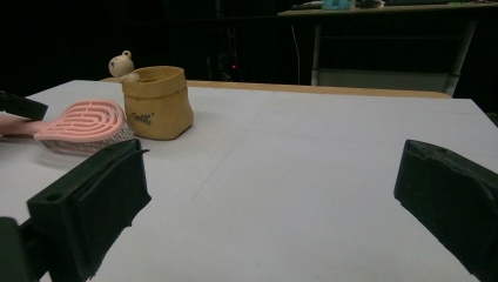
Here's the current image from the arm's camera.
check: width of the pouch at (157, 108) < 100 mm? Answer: Yes.
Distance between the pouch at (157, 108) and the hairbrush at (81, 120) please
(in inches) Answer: 4.0
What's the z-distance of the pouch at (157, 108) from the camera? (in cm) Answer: 29.8
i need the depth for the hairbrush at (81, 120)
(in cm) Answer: 31.1
